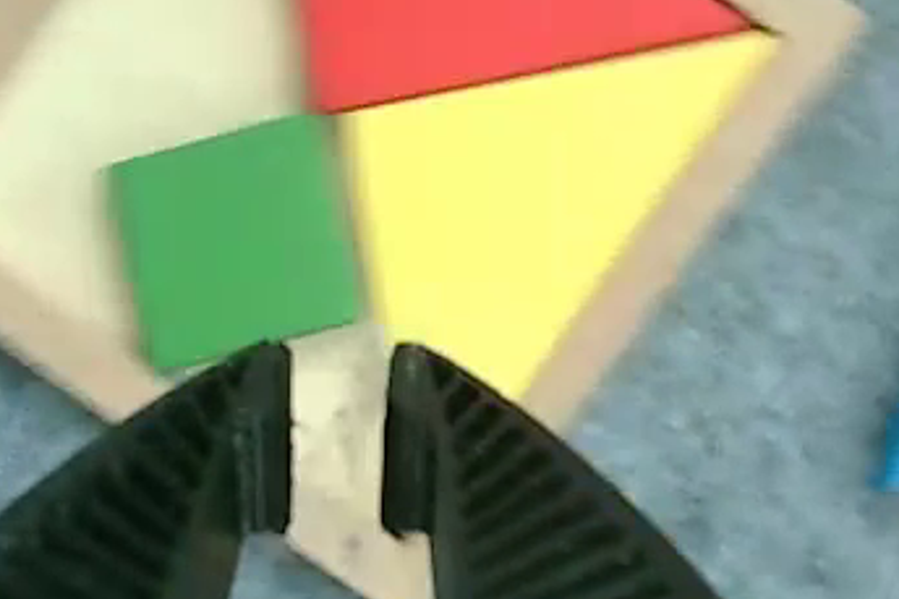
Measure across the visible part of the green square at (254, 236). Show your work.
Real size ≈ 3.7 cm
Edges: (123, 272), (350, 210)
Size in pixels = sqrt((350 - 123)^2 + (272 - 210)^2) = 235 px
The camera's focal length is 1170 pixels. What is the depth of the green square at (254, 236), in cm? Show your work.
Distance from the camera = focal length * real size / size in pixels = 1170 * 3.7 / 235 = 18.4 cm
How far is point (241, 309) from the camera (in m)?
0.19
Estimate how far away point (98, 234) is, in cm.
19.7
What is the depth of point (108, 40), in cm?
19.6
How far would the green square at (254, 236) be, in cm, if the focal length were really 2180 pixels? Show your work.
Distance from the camera = focal length * real size / size in pixels = 2180 * 3.7 / 235 = 34.3 cm
